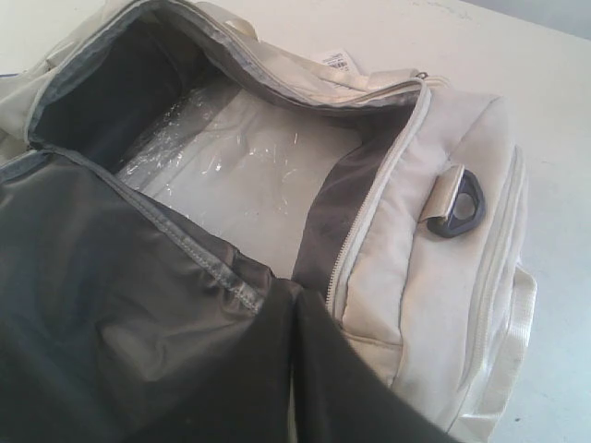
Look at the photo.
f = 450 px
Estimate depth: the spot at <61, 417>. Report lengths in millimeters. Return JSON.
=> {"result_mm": 332}
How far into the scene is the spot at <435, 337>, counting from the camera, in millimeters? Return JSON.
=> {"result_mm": 235}
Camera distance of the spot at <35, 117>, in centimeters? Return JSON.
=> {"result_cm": 38.2}
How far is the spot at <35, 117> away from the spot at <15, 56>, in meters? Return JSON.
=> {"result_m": 0.348}
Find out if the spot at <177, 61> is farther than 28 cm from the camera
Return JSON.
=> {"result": true}
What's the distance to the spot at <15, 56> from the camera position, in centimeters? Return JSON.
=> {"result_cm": 64.8}
